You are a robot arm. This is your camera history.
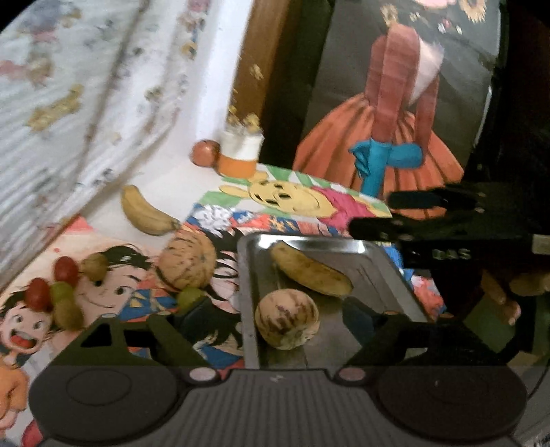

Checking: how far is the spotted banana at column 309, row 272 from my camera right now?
255 millimetres.
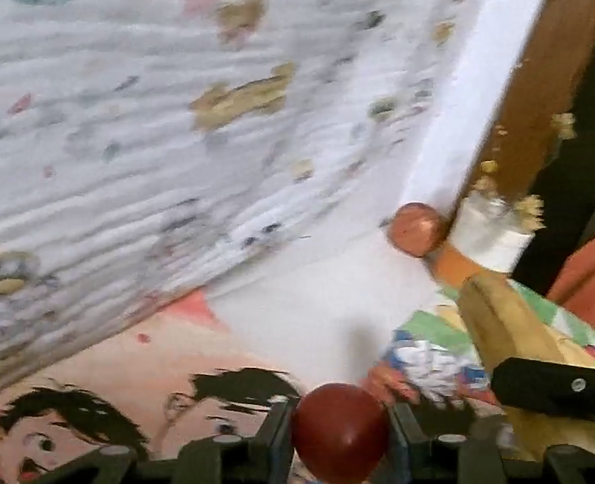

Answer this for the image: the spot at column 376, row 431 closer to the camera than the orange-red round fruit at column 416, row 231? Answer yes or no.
Yes.
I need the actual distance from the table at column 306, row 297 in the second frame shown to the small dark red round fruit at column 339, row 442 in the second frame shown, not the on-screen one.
291 millimetres.
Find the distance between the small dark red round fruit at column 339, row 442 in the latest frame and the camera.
132 millimetres.
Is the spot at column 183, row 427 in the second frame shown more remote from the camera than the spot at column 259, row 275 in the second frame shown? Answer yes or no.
No.
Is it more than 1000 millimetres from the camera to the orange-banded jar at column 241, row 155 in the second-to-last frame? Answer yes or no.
No.
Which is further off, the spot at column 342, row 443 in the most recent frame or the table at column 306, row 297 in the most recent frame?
The table at column 306, row 297 in the most recent frame.
